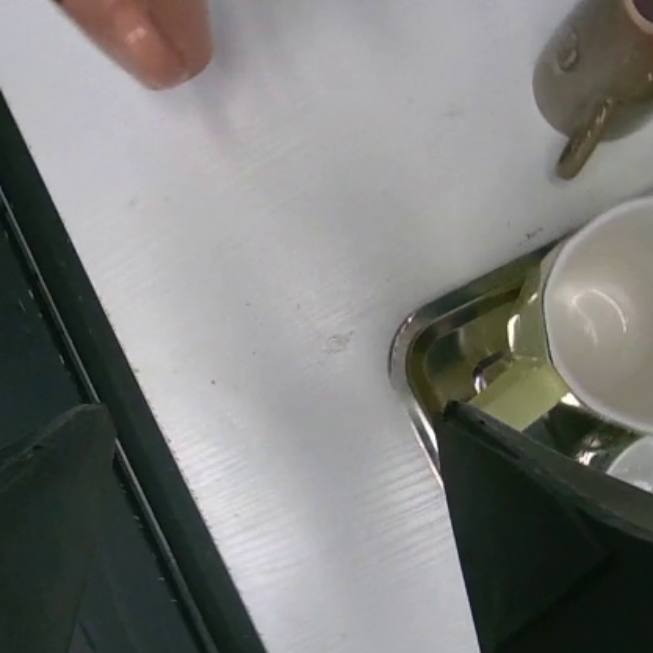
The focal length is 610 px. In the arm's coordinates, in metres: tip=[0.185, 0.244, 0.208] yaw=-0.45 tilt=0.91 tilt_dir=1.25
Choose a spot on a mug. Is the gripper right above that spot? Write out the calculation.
Mug: pixel (638, 33)
Where the gripper would land: (334, 384)
Gap right in the picture ~ 0.127 m
Gap up in the picture ~ 0.142 m
Picture right, in the arm's axes = (cos(yaw), sin(yaw)) = (cos(-0.45), sin(-0.45)) = (0.900, -0.435)
Picture up, in the arm's axes = (-sin(yaw), cos(yaw)) = (0.435, 0.900)
Move = gap right * picture right + gap up * picture up = 0.127 * (0.900, -0.435) + 0.142 * (0.435, 0.900) = (0.176, 0.073) m
New position = tip + move = (0.185, 0.244) + (0.176, 0.073) = (0.361, 0.317) m
Distance to move = sqrt(0.176**2 + 0.073**2) = 0.191 m
Lined up (within 0.02 m)? 0.191 >= 0.02, so no
